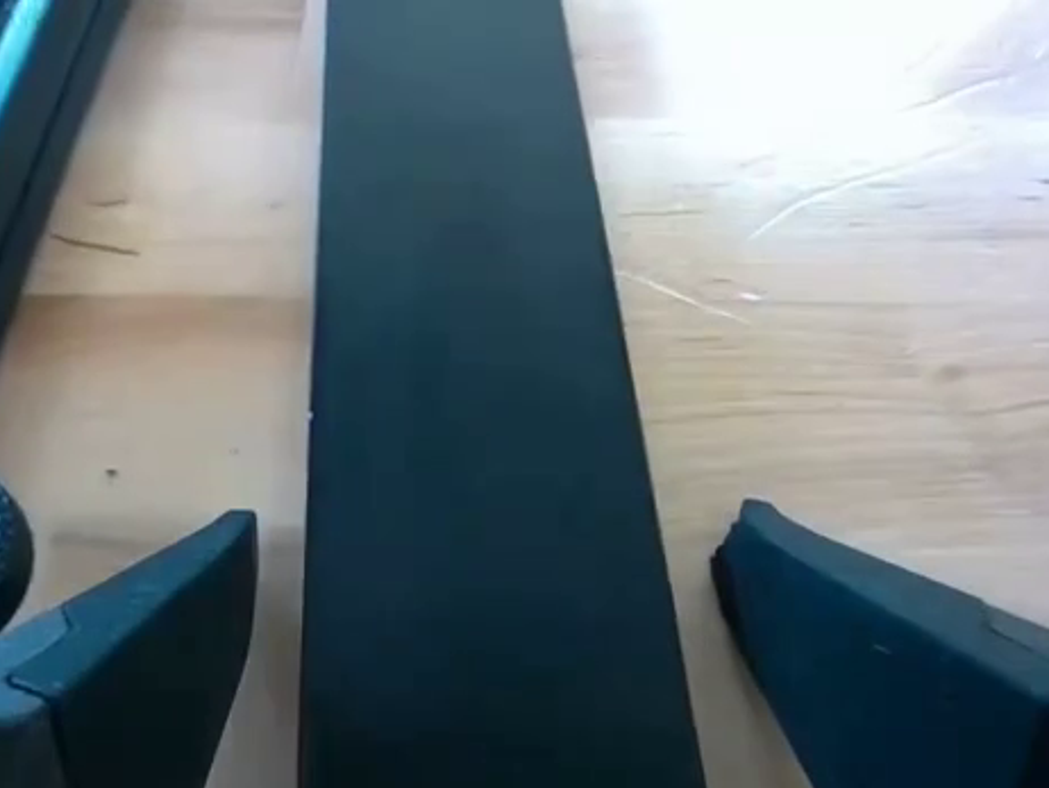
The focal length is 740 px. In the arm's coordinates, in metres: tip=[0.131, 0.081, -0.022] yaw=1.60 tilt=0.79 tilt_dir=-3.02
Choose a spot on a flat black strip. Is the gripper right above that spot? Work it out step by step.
Flat black strip: at (482, 341)
Spot straight below the gripper: (486, 543)
Error right in the picture ≈ 0.001 m
Error up in the picture ≈ 0.029 m
Picture right, in the arm's axes = (cos(yaw), sin(yaw)) = (cos(1.60), sin(1.60)) = (-0.029, 1.000)
Picture up, in the arm's axes = (-sin(yaw), cos(yaw)) = (-1.000, -0.029)
Move = error right × picture right + error up × picture up = 0.001 × (-0.029, 1.000) + 0.029 × (-1.000, -0.029) = (-0.029, 0.000) m
New position = tip + move = (0.131, 0.081) + (-0.029, 0.000) = (0.102, 0.081) m
Distance to move = √((-0.029)² + 0.000²) = 0.029 m
Lined up (within 0.02 m)? 0.029 ≥ 0.02, so no
